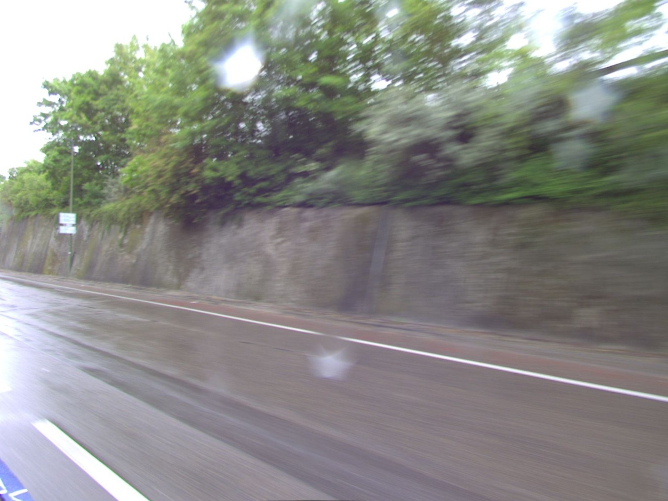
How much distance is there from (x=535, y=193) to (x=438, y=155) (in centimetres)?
190

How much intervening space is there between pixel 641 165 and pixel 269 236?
27.1 ft

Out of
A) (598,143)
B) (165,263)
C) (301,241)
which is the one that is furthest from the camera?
(165,263)

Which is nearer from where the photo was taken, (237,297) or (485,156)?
(485,156)

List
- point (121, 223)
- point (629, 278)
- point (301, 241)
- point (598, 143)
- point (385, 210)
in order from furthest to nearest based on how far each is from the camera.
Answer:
1. point (121, 223)
2. point (301, 241)
3. point (385, 210)
4. point (598, 143)
5. point (629, 278)

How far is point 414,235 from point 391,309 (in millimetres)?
1507

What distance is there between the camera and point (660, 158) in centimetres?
619

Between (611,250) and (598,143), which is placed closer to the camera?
(611,250)

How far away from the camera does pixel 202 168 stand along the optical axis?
1347 centimetres

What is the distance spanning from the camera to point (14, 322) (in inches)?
350

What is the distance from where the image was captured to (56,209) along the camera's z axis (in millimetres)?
31651

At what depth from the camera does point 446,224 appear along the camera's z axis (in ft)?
26.1

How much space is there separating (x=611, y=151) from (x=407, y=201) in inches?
138

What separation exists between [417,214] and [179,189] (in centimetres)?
918

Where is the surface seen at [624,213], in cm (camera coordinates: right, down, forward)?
(408, -51, 606)

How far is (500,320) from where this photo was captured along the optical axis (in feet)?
22.5

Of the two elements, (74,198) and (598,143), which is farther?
(74,198)

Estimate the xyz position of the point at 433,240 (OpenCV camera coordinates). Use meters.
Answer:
(1.89, -0.18, 8.06)

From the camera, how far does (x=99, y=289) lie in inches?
735

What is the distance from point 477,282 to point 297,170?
6.26 m

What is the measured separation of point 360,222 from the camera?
942cm

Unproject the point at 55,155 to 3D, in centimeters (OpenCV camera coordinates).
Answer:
(-1720, -569, 2493)

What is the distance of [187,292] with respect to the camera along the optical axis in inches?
549
